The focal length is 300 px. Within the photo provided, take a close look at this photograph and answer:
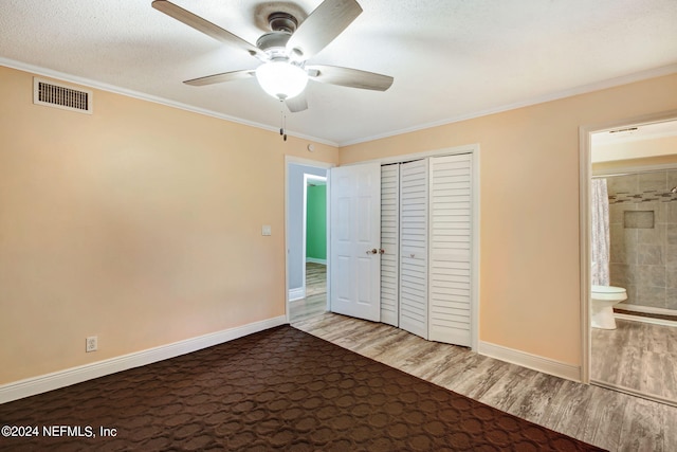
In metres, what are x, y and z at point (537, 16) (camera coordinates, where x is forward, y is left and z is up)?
(1.62, -1.07, 1.12)

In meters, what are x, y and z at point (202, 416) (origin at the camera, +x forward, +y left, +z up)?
(2.04, 0.92, -1.29)

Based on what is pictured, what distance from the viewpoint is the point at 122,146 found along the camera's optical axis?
2629 mm

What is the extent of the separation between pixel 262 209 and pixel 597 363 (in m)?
3.70

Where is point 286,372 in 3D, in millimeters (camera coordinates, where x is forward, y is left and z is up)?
(2629, 457, -1273)

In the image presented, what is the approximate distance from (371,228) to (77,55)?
3.14 metres

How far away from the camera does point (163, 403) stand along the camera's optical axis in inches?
85.6

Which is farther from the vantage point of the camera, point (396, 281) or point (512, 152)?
point (396, 281)

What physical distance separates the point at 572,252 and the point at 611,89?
1.32m

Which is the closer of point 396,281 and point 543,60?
point 543,60

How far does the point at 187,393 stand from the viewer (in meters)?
2.31

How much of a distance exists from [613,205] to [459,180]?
10.3 feet

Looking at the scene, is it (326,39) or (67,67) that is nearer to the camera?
(326,39)

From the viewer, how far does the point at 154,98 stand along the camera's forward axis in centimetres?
278

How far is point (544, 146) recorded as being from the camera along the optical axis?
267 cm

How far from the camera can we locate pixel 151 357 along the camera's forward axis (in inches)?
110

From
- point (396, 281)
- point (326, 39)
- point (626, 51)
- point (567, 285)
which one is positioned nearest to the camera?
point (326, 39)

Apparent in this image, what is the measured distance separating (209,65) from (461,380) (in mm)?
3156

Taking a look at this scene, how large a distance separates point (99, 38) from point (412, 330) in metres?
3.75

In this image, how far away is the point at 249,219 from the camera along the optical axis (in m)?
3.48

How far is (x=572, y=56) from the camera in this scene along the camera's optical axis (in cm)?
201

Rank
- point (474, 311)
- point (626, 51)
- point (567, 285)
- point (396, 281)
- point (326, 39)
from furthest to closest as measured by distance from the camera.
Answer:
point (396, 281) > point (474, 311) > point (567, 285) > point (626, 51) > point (326, 39)

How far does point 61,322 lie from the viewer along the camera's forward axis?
2.36 m
